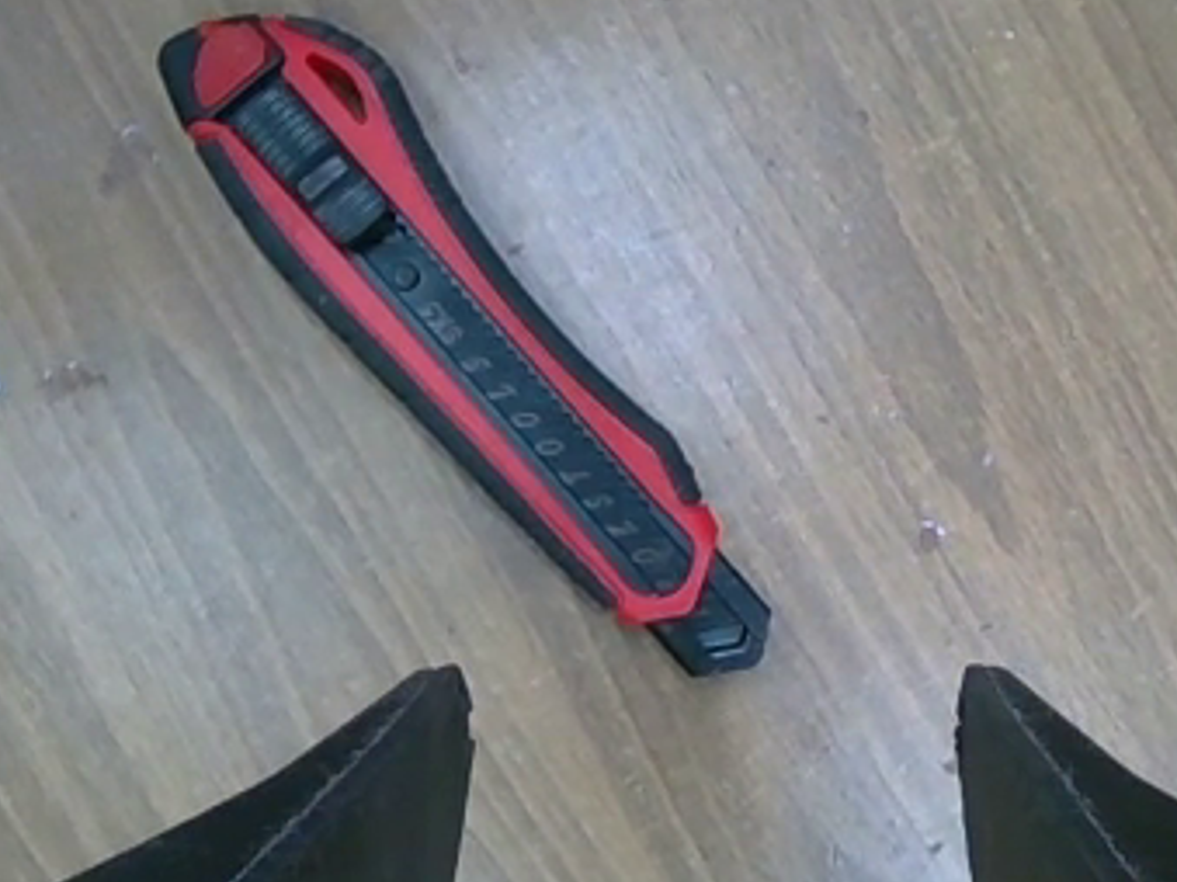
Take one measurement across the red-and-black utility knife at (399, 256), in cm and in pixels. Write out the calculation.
Real size ≈ 15.5 cm
Opposite edges: (222, 23), (717, 672)
Size in the image = sqrt((717 - 222)^2 + (672 - 23)^2) = 816 px
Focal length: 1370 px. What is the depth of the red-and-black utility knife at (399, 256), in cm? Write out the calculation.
Distance from the camera = focal length * real size / size in the image = 1370 * 15.5 / 816 = 26.0 cm
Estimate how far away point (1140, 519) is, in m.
0.282
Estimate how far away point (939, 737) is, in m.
0.277
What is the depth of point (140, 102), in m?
0.270
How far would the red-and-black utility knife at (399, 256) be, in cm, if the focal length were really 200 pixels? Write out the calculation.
Distance from the camera = focal length * real size / size in the image = 200 * 15.5 / 816 = 3.8 cm
